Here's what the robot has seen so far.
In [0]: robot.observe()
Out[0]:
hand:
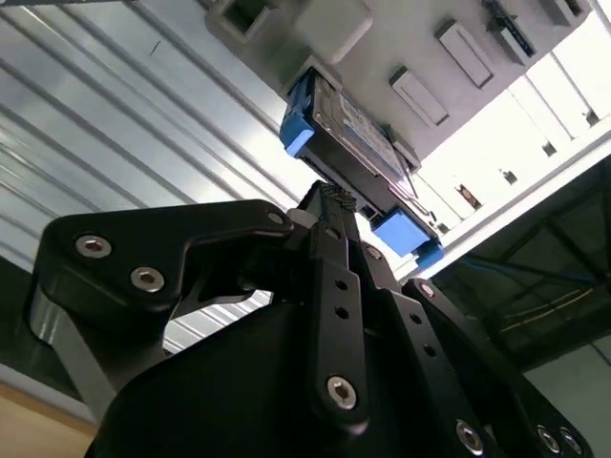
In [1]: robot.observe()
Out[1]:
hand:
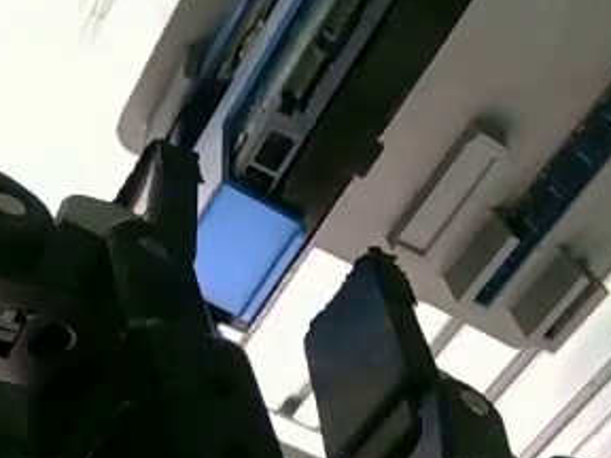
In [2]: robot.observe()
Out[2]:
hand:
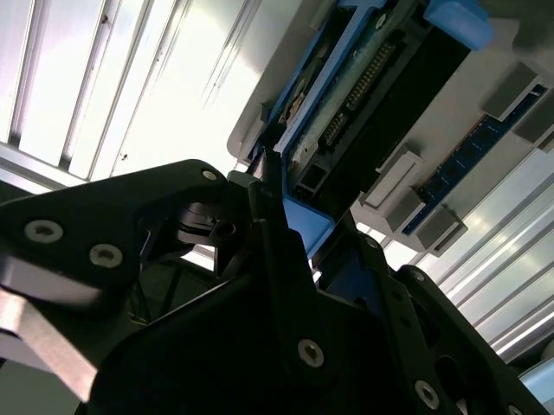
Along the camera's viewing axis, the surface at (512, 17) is 4.7 inches out.
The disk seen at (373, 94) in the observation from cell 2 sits 4.3 inches from the camera.
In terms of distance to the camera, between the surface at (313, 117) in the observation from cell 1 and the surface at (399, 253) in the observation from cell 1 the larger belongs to the surface at (399, 253) in the observation from cell 1.
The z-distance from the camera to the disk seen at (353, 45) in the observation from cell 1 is 6.7 inches.
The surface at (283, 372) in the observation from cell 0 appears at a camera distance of 2.8 inches.
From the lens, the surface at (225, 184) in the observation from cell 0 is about 15.0 inches away.
